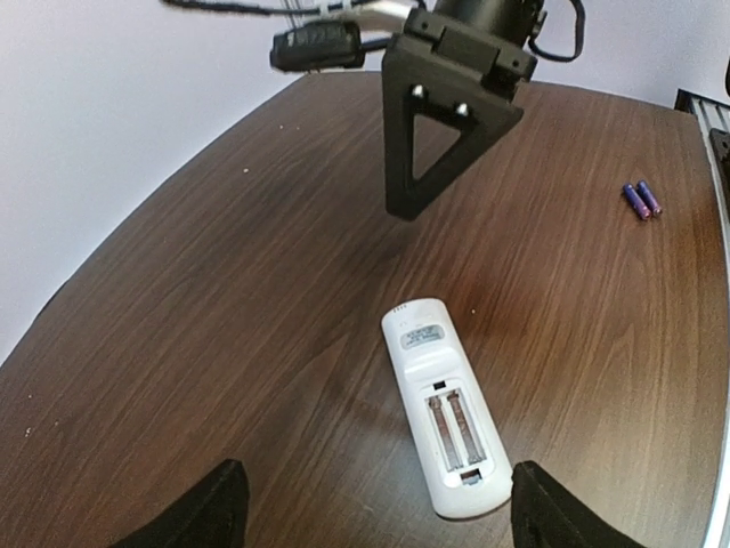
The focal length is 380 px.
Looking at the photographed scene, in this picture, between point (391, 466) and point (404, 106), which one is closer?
point (404, 106)

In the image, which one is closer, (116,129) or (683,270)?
(683,270)

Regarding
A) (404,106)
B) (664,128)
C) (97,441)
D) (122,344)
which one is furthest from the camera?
(664,128)

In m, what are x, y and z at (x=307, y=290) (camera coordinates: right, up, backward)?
(-0.055, -0.004, -0.309)

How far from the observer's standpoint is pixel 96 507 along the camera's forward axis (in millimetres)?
213

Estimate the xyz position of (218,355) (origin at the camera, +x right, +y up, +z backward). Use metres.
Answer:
(-0.125, -0.056, -0.285)

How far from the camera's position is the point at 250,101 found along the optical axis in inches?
25.64

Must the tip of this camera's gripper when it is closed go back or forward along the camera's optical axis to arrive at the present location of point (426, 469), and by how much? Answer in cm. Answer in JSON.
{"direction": "forward", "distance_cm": 9.7}

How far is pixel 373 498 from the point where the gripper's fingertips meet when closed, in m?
0.12

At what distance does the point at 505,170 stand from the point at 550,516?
0.34m

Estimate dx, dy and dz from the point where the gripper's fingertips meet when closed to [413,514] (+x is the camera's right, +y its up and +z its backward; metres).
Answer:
(0.020, -0.073, -0.093)

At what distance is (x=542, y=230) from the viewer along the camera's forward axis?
29.6cm

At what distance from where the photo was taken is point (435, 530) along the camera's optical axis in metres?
0.18

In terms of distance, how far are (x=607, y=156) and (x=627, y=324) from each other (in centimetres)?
21.4

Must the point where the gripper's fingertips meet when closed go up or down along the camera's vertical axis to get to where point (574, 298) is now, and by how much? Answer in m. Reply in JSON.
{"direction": "up", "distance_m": 0.044}

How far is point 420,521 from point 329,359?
12.6 cm

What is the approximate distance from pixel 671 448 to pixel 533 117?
393 millimetres

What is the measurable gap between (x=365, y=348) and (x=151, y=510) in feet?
0.65

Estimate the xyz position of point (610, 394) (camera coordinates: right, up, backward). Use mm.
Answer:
(146, -67, -200)

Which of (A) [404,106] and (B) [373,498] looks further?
(B) [373,498]

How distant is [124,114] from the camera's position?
18.28 inches

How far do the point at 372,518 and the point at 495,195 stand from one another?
28.1cm

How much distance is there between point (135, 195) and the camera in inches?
20.52

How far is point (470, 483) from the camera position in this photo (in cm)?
17.5

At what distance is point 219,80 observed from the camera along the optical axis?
58.3 centimetres

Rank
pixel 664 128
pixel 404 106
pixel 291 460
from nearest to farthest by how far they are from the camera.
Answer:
pixel 404 106 → pixel 291 460 → pixel 664 128

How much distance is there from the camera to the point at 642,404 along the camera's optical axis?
19.0cm
